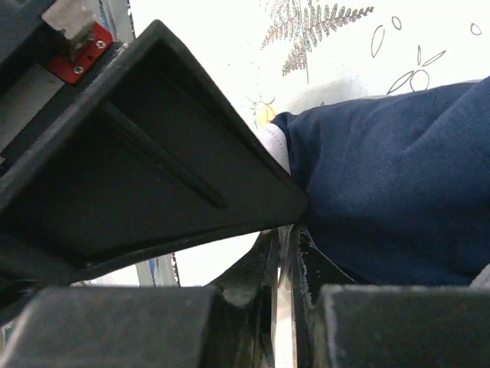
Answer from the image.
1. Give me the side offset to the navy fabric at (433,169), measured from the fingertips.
Right by 3.9 centimeters
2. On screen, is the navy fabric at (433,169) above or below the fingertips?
Above
